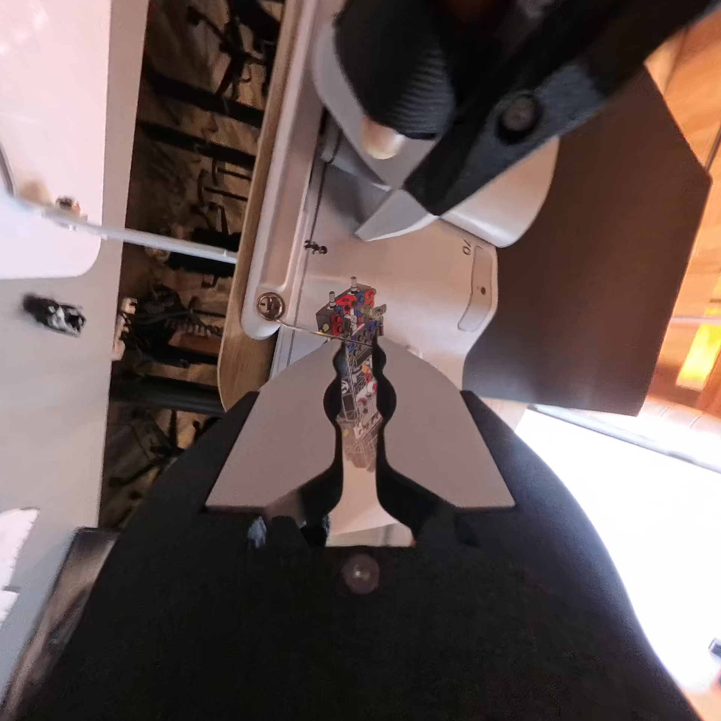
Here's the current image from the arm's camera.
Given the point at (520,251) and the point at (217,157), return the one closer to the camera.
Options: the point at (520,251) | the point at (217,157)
the point at (520,251)

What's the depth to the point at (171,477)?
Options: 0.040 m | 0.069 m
0.069 m

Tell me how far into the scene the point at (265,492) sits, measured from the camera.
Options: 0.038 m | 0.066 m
0.066 m

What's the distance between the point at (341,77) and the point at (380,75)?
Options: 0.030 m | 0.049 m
0.030 m

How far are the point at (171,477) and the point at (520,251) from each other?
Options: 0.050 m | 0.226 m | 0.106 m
0.226 m

